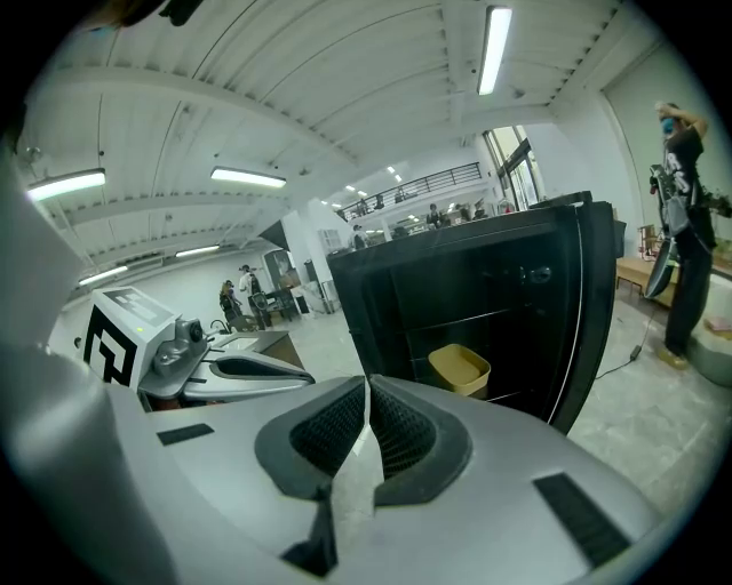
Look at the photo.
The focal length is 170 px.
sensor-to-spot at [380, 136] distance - 87.9 inches
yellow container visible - yes
